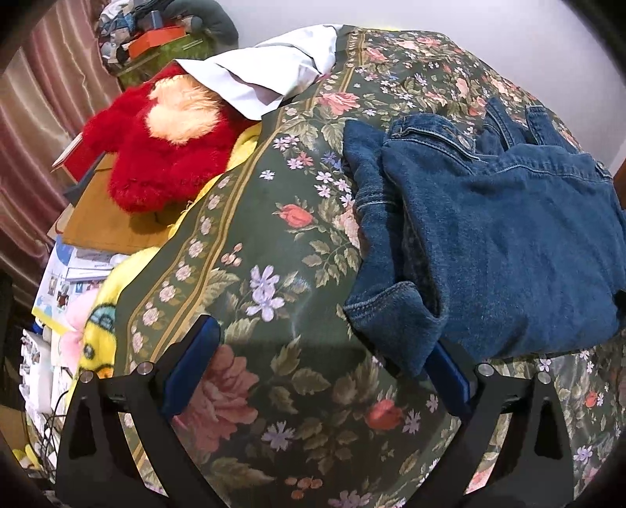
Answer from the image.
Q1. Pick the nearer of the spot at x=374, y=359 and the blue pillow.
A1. I'd need a view that shows the blue pillow, and this one doesn't.

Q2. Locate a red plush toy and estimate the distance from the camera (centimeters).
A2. x=164, y=156, 23cm

